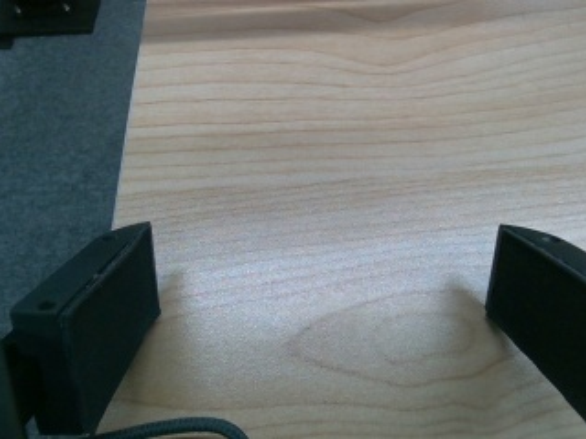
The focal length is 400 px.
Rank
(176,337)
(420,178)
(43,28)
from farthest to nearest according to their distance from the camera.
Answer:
1. (43,28)
2. (420,178)
3. (176,337)

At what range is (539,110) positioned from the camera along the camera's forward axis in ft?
0.445

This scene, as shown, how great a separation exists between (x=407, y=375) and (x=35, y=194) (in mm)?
1018

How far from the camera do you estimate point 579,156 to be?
127mm

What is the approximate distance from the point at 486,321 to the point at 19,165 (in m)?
1.104

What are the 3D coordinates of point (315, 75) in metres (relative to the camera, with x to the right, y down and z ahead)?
(0.008, -0.051, 0.142)

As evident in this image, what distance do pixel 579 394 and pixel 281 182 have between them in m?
0.085

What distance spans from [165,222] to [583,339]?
99 millimetres

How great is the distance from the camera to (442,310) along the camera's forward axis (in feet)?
0.336

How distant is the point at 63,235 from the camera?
2.789 ft

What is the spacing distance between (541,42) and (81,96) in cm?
113.6

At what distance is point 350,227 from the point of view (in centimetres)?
11.3

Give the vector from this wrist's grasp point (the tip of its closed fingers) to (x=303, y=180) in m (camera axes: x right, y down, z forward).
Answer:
(-0.005, -0.019, 0.007)

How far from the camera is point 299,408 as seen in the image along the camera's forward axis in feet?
0.298

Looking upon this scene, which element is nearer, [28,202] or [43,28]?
[28,202]

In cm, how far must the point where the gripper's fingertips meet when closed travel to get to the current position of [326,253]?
0.5

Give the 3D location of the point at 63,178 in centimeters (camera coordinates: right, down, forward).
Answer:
(-53.9, -9.6, 91.9)

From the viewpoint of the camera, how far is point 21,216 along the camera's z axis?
2.858 ft

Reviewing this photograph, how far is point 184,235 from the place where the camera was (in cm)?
11.2

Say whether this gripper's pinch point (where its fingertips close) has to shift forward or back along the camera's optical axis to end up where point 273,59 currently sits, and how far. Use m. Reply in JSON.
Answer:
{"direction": "forward", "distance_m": 0.032}

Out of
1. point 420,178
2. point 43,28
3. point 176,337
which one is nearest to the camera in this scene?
point 176,337

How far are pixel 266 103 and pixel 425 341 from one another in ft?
0.293

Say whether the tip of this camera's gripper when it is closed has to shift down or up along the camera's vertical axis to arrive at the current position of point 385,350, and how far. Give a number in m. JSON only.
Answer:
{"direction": "down", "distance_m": 0.024}

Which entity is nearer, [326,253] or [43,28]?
[326,253]

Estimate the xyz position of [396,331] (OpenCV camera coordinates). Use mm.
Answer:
(26, 28, 99)

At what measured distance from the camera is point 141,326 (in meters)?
0.083

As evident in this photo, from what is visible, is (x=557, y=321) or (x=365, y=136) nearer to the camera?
(x=557, y=321)
